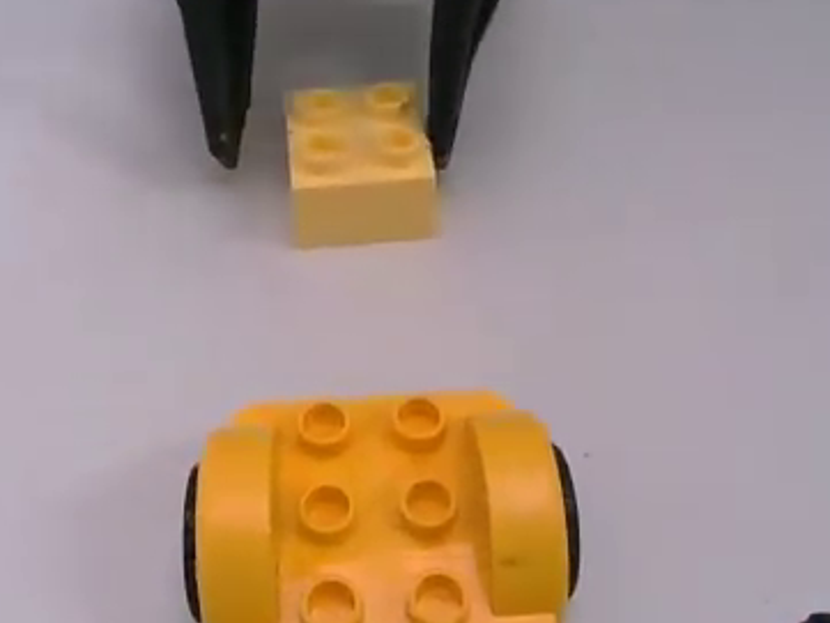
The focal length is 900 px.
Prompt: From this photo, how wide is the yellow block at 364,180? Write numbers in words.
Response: Three centimetres.

